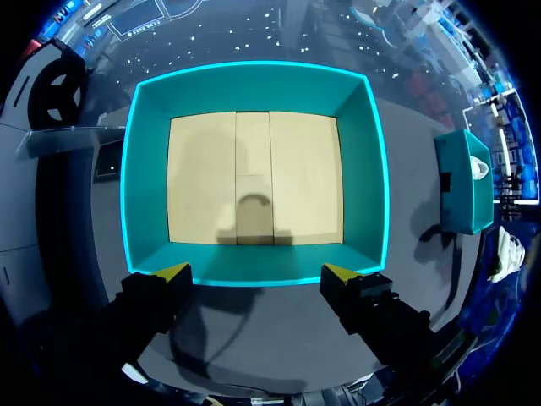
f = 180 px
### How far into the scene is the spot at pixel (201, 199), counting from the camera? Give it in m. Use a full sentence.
From where the picture was taken, the spot at pixel (201, 199) is about 0.329 m away.

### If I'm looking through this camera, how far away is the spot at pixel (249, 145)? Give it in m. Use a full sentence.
The camera is separated from the spot at pixel (249, 145) by 0.330 m.

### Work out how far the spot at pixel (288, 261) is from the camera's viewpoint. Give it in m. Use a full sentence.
Measured from the camera, the spot at pixel (288, 261) is 0.254 m away.

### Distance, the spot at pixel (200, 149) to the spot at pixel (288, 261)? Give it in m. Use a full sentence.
The spot at pixel (200, 149) and the spot at pixel (288, 261) sit about 0.261 m from each other.

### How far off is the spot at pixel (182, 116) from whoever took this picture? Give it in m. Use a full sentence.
In this image, the depth of the spot at pixel (182, 116) is roughly 0.320 m.

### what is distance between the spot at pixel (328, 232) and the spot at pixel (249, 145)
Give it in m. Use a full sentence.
A string stretched from the spot at pixel (328, 232) to the spot at pixel (249, 145) would measure 0.229 m.

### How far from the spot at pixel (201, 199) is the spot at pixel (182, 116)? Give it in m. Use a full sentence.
The spot at pixel (182, 116) and the spot at pixel (201, 199) are 0.185 m apart.

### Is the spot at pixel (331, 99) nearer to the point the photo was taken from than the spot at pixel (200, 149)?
Yes

